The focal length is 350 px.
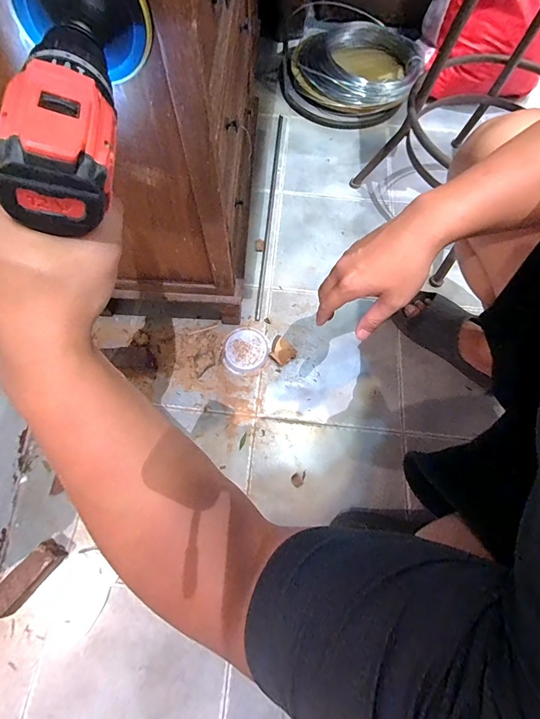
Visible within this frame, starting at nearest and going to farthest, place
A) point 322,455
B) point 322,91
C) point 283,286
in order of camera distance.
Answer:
1. point 322,455
2. point 283,286
3. point 322,91

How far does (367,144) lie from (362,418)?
0.800m

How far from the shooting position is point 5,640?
0.644 meters

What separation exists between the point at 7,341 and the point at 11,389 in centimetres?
2.9

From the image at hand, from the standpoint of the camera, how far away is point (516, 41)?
0.872 m

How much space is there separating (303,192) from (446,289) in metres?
0.447

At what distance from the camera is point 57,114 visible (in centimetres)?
15.8

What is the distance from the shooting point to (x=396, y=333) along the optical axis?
31.22 inches

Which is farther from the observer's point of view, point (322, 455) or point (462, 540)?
point (322, 455)

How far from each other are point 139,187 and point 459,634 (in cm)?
47.6

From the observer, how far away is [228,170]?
1.666 feet

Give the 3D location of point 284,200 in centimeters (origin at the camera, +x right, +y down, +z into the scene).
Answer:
(4.0, -43.6, 90.4)

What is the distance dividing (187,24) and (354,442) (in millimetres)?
682

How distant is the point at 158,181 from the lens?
0.396 meters

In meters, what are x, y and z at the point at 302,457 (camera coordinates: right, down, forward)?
(0.065, 0.186, 0.716)

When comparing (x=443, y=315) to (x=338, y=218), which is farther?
(x=338, y=218)

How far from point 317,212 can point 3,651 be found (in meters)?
1.078

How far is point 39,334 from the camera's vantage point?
0.204 metres

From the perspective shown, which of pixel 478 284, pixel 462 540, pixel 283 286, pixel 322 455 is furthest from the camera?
pixel 283 286

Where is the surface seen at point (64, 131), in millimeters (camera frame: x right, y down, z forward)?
(-99, -111, 157)

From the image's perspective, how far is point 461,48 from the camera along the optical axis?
90.7cm

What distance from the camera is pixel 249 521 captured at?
280mm
